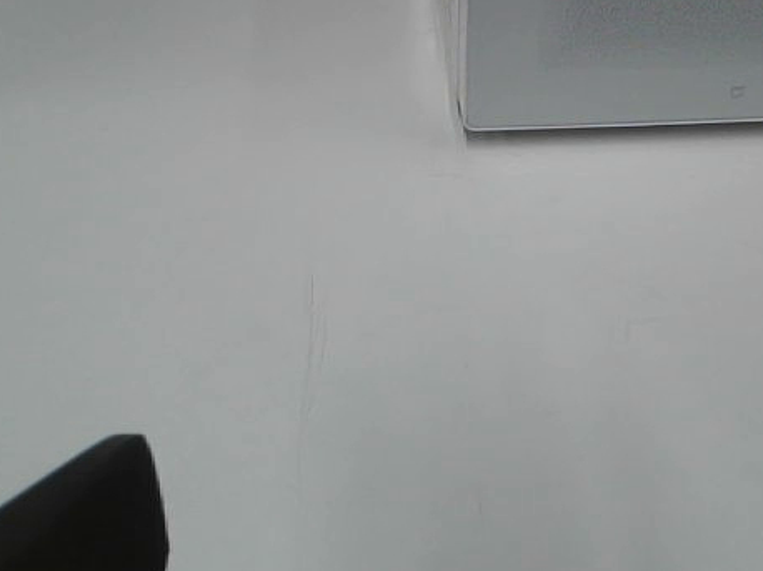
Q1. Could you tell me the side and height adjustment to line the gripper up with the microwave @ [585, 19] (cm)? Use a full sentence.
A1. The horizontal and vertical correction to target the microwave is 5.9 cm right and 4.4 cm up.

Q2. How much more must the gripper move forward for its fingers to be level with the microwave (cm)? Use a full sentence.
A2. Ignoring sideways offset, the microwave is ahead of the fingertips along the approach axis by 39.0 cm.

